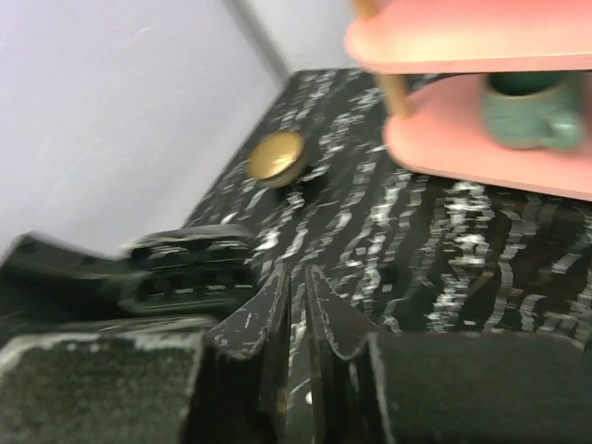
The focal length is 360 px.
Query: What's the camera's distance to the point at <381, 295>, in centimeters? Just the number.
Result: 45.1
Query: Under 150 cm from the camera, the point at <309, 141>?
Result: Yes
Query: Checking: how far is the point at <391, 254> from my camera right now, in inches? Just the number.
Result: 18.7
